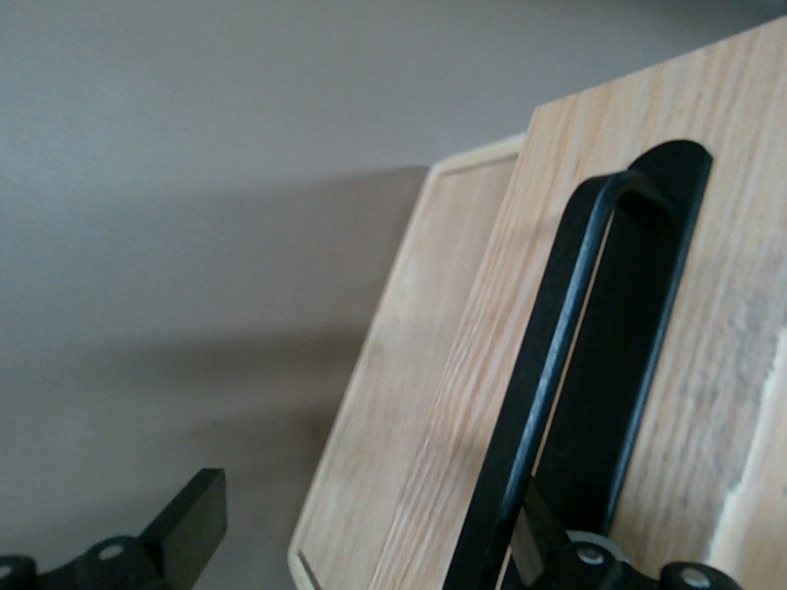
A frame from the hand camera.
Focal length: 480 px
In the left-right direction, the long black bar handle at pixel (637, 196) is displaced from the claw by 8.4 cm to the right.
